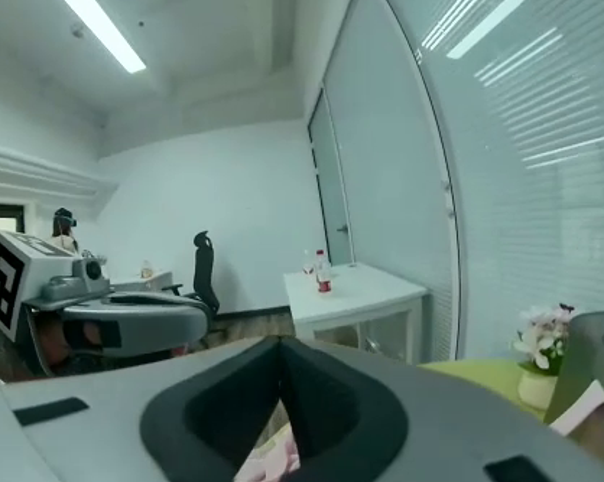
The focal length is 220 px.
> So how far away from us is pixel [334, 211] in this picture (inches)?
Looks like 88.9 inches.
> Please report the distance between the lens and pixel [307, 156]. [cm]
I'd say 271.6 centimeters.
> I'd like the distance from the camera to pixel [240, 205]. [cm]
About 265.4 centimeters from the camera.
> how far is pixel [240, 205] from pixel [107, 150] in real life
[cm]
That's roughly 228.7 centimeters.
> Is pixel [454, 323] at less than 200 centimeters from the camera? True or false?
True.
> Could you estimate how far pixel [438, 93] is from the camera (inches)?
Roughly 25.3 inches.
